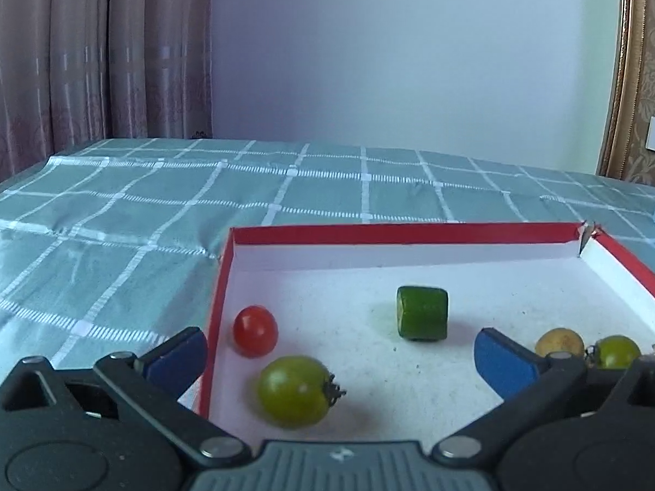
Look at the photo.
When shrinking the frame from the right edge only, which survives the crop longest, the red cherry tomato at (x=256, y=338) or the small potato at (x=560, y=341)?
The red cherry tomato
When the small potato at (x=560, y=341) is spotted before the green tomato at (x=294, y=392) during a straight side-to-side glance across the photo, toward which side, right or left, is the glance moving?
Left
